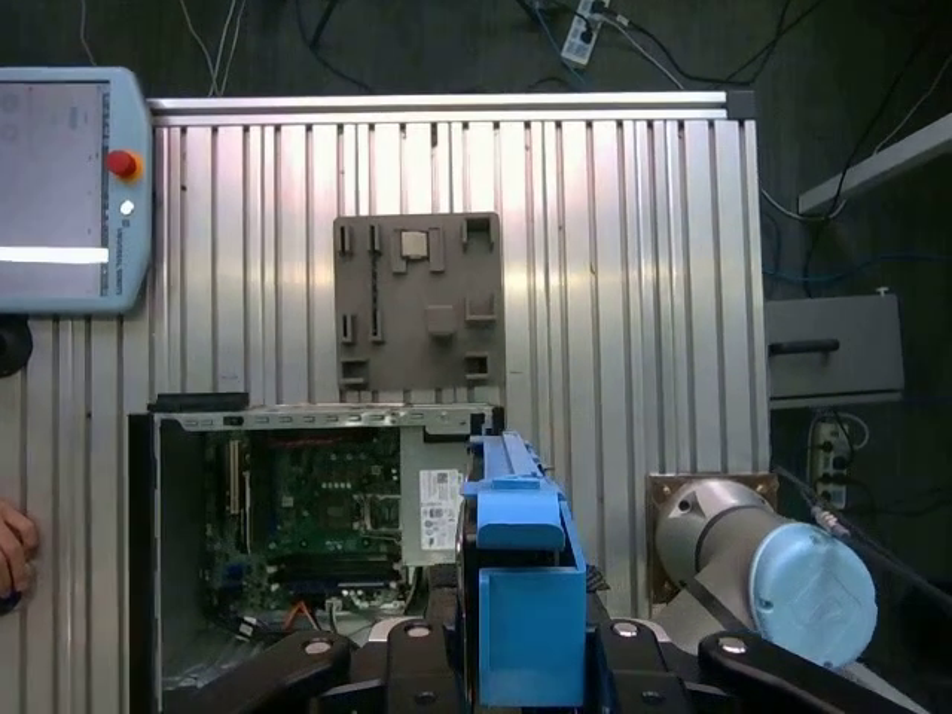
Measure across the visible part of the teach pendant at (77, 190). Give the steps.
Physical span ~ 30.1 cm
Endpoints: (77, 67), (77, 314)
Span in pixels = 314 - 67 = 247 px
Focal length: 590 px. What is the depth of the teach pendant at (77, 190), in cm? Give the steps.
Distance from the camera = focal length * physical span / span in pixels = 590 * 30.1 / 247 = 71.9 cm
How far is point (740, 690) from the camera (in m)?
0.108
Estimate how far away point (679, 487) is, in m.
0.730
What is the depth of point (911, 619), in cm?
159.6
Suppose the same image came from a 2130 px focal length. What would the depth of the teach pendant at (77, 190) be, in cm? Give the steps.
Distance from the camera = focal length * physical span / span in pixels = 2130 * 30.1 / 247 = 259.6 cm
